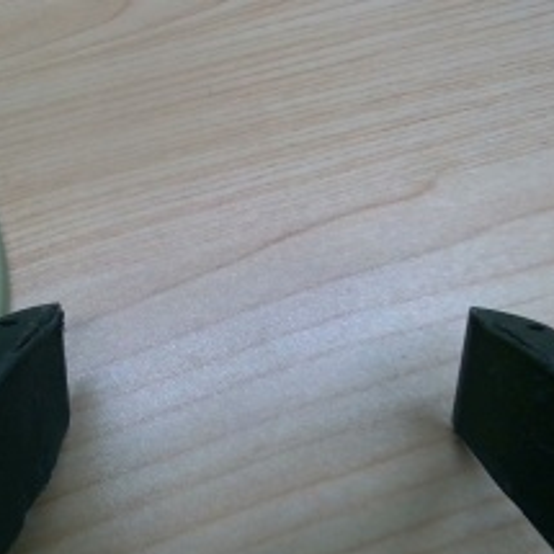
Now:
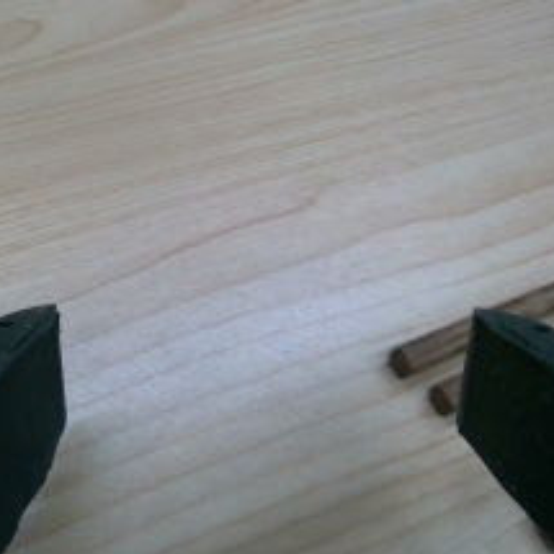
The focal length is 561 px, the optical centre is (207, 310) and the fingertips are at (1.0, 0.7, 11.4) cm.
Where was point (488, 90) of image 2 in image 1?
out of view
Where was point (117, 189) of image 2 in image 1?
[212, 171]
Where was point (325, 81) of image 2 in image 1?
[443, 50]
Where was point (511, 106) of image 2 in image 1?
out of view
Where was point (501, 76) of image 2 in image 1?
out of view
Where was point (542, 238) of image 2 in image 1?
out of view
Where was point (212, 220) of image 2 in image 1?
[317, 206]
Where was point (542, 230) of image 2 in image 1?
out of view
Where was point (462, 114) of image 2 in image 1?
out of view
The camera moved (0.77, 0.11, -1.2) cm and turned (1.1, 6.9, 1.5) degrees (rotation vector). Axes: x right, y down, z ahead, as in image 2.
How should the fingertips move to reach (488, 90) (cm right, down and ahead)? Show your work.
In image 1: out of view, so can't triangulate
Depth by eye ≈ 18.4 cm
Right of the camera = (x − centre x) × depth / focal length = (488 − 207) × 18.4 / 561 = 9.2 cm
Down from the camera = (y − centre y) × depth / focal length = (90 − 310) × 18.4 / 561 = -7.2 cm
Offset = (right, down, depth) − fingertips = (9.2, -7.2, 18.4) − (1.0, 0.7, 11.4) = (8.2, -7.9, 7.0) cm
Between the fingers? no
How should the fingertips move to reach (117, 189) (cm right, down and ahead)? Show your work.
In image 1: (212, 171)
Lens distortion: small
With the camera's turn undone = (212, 171) rotated by (-1.1, -6.9, -1.5) degrees = (141, 182)
Shift in x = 141 − 117 = 24 px
Pixels from centre = 141 − 207 = -66 px
Depth = (focal length × move right − pixels from centre × move ahead) / shift = (561 × 0.77 − (-66) × (-1.2)) / 24 = (431.97 − 79.2) / 24 = 352.77 / 24 = 14.7 cm
Right of the camera = (x − centre x) × depth / focal length = (117 − 207) × 14.7 / 561 = -2.4 cm
Down from the camera = (y − centre y) × depth / focal length = (189 − 310) × 14.7 / 561 = -3.2 cm
Offset = (right, down, depth) − fingertips = (-2.4, -3.2, 14.7) − (1.0, 0.7, 11.4) = (-3.4, -3.9, 3.3) cm
Between the fingers? no
